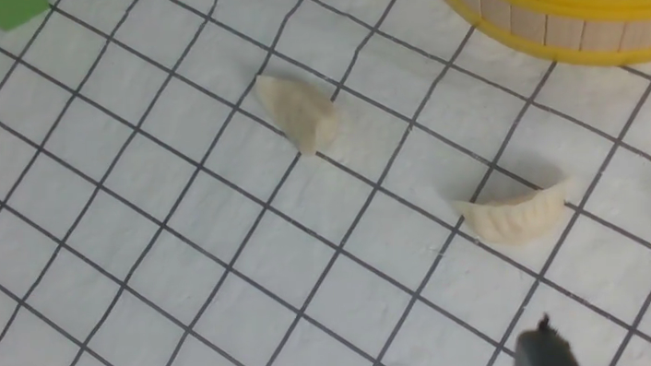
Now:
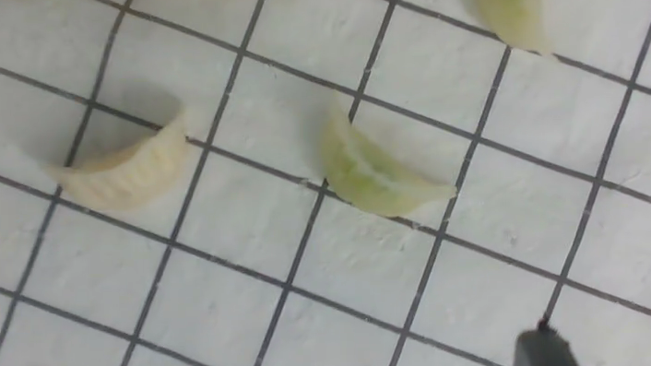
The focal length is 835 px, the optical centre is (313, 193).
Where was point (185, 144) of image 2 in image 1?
[562, 205]
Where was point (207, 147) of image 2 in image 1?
[579, 210]
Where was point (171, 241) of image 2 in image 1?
[539, 276]
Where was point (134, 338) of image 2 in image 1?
[499, 346]
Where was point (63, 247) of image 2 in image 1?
[455, 265]
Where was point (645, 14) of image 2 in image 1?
out of view
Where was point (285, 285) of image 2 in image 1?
[630, 328]
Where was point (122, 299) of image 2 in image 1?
[495, 313]
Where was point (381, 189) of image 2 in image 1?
out of view
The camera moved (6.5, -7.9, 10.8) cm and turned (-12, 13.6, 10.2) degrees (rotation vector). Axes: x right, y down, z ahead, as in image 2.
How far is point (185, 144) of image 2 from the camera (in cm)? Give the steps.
Same point in image 1: (562, 205)
Lens distortion: small
Corrected for the turn = (562, 205) rotated by (12, -13.6, -10.2) degrees = (343, 5)
Disparity in x = 343 − 185 = 158 px
Pixels from centre = 343 − 313 = 30 px
Depth = (focal length × move right − pixels from centre × move ahead) ÷ disparity = (835 × 6.5 − 30 × 10.8) ÷ 158 = (5427.5 − 324) ÷ 158 = 5103.5 ÷ 158 = 32.3 cm
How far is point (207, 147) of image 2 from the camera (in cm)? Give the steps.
Same point in image 1: (579, 210)
Lens distortion: small
Corrected for the turn = (579, 210) rotated by (12, -13.6, -10.2) degrees = (360, 7)
Disparity in x = 360 − 207 = 153 px
Pixels from centre = 360 − 313 = 47 px
Depth = (focal length × move right − pixels from centre × move ahead) ÷ disparity = (835 × 6.5 − 47 × 10.8) ÷ 153 = (5427.5 − 507.6) ÷ 153 = 4919.9 ÷ 153 = 32.2 cm
